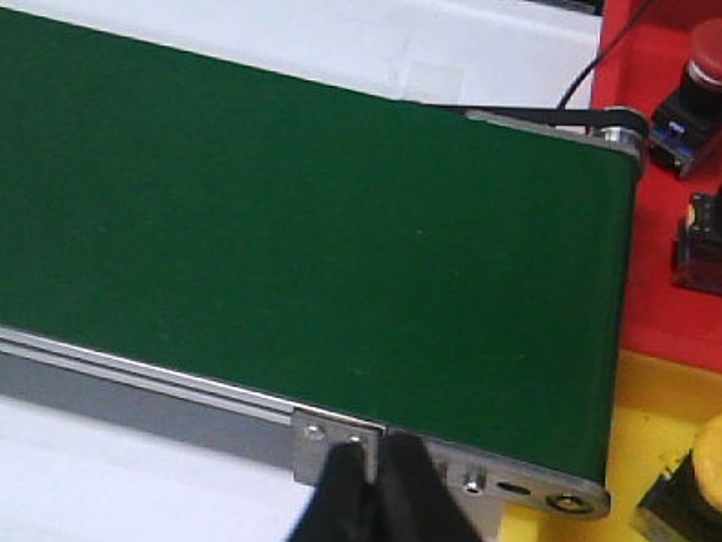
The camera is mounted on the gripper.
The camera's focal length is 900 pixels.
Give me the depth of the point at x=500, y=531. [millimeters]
337 millimeters
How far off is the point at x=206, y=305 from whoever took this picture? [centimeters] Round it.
33 centimeters
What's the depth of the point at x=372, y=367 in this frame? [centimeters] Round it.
32 centimeters
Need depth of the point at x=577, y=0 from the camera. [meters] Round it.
0.53 meters
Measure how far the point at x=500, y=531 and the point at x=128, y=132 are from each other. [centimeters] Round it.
22 centimeters
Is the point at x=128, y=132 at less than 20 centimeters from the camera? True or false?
False
